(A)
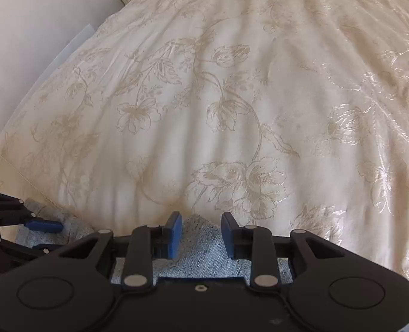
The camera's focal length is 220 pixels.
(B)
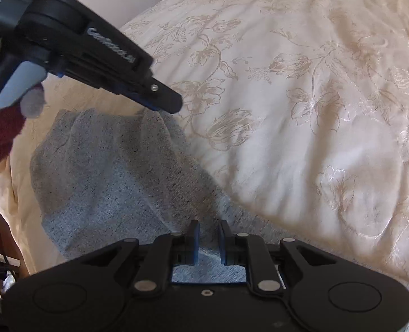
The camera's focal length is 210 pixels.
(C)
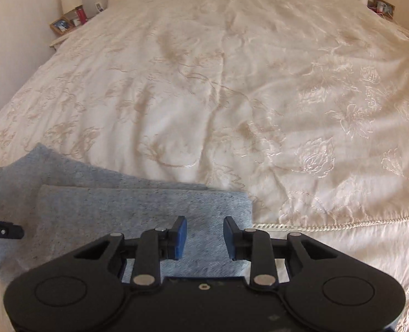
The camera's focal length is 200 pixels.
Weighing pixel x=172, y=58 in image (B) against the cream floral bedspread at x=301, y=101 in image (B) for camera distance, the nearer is the cream floral bedspread at x=301, y=101 in image (B).
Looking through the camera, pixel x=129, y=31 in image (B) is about 53.2 cm away.
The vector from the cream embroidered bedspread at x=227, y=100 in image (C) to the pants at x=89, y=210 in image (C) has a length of 23.4 cm.
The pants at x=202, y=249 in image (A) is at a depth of 17.6 cm.
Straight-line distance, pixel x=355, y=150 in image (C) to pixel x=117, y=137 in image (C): 33.0 cm.
